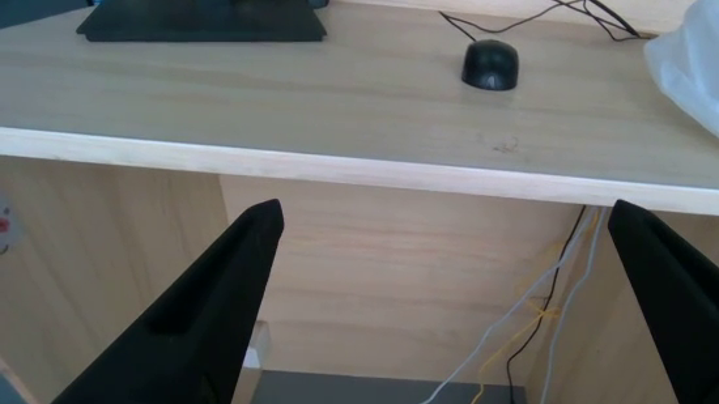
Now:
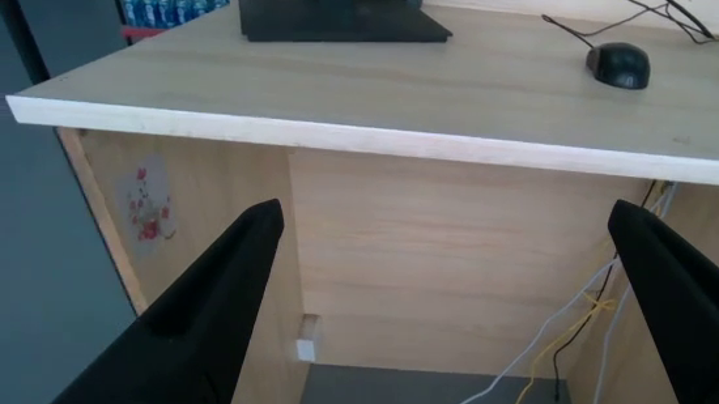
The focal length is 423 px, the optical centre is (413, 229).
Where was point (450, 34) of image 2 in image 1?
[325, 33]
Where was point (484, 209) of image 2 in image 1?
[419, 213]
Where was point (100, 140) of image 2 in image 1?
out of view
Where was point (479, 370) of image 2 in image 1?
[429, 376]
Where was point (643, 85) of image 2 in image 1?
[510, 87]
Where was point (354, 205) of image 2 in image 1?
[286, 209]
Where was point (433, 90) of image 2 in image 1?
[258, 95]
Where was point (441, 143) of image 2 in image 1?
[221, 153]
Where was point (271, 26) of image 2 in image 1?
[124, 26]
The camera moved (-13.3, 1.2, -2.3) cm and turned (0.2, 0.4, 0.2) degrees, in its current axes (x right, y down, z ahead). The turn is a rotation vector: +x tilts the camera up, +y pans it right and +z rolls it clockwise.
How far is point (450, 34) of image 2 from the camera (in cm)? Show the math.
Match in image 1: (325, 33)
Lens distortion: small
Corrected for the turn = (325, 33) rotated by (-0.2, -0.4, -0.2) degrees = (321, 35)
Shift in x = 321 - 450 = -129 px
Pixels from centre = 321 - 413 = -92 px
Depth = (focal length * move right - pixels from centre * move ahead) / shift = (423 * (-13.3) - (-92) * (-2.3)) / (-129) = (-5625.9 - 211.6) / (-129) = -5837.5 / (-129) = 45.3 cm
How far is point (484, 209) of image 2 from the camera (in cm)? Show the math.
Match in image 1: (419, 213)
Lens distortion: small
Corrected for the turn = (419, 213) rotated by (-0.2, -0.4, -0.2) degrees = (416, 214)
Shift in x = 416 - 484 = -68 px
Pixels from centre = 416 - 413 = 3 px
Depth = (focal length * move right - pixels from centre * move ahead) / shift = (423 * (-13.3) - 3 * (-2.3)) / (-68) = (-5625.9 - (-6.9)) / (-68) = -5619 / (-68) = 82.6 cm
